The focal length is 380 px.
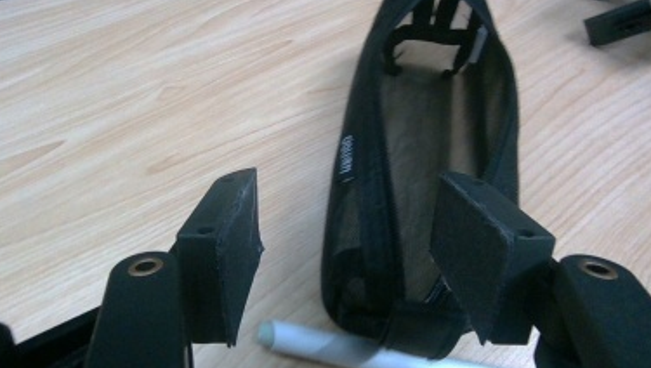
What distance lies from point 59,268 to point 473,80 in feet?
0.835

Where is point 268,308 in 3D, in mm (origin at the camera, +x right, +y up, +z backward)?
(-27, -59, -177)

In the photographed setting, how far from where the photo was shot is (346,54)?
0.957 feet

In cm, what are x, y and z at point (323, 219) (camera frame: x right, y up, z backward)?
(-0.1, -2.0, -20.7)

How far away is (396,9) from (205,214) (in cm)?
19.2

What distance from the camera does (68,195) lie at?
0.208 meters

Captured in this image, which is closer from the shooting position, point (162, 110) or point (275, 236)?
point (275, 236)

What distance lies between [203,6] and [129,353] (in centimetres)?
33.5

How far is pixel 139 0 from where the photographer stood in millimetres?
323

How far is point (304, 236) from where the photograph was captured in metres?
0.200

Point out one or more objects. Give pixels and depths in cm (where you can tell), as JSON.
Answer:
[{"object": "black mesh pouch", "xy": [431, 144]}, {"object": "white pen", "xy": [396, 367], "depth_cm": 16.0}]

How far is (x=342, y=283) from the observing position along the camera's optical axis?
135 mm

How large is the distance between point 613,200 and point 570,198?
0.084 ft

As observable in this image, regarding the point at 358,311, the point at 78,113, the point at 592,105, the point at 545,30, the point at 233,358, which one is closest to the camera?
the point at 358,311

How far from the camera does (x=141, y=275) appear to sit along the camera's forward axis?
63mm

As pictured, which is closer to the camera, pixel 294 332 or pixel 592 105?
pixel 294 332

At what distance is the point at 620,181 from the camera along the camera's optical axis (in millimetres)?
232

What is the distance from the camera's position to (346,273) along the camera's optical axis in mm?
132
